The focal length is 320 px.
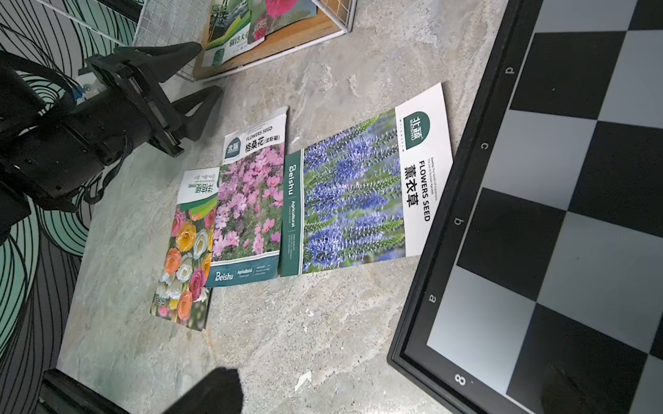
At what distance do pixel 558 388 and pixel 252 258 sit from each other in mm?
281

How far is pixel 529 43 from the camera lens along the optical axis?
0.149 meters

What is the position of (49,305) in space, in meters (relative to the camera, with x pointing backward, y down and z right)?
(-0.704, 0.172, -0.521)

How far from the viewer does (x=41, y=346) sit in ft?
2.281

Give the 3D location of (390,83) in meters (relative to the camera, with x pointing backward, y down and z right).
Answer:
(-0.254, -0.094, 0.050)

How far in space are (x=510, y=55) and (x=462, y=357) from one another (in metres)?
0.145

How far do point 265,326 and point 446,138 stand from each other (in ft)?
0.707

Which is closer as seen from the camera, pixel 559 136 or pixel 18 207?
pixel 559 136

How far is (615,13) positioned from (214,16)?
484 millimetres

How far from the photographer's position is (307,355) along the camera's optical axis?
0.851 feet

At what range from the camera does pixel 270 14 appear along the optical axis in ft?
1.234

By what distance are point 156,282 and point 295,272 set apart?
27.2cm

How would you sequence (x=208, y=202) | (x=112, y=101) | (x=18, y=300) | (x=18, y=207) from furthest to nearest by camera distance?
(x=18, y=300), (x=208, y=202), (x=112, y=101), (x=18, y=207)

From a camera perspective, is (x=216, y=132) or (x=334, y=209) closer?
(x=334, y=209)

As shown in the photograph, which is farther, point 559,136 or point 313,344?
point 313,344

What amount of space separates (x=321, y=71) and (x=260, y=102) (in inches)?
3.76

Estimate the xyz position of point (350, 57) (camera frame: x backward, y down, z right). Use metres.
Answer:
(-0.294, -0.130, 0.019)

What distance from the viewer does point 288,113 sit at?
341 millimetres

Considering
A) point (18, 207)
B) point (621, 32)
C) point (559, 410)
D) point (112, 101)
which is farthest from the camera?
point (112, 101)

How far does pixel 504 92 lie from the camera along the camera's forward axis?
0.153 meters

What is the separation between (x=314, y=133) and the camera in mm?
307

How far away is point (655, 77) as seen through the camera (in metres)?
0.110

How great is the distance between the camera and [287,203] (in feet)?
1.017
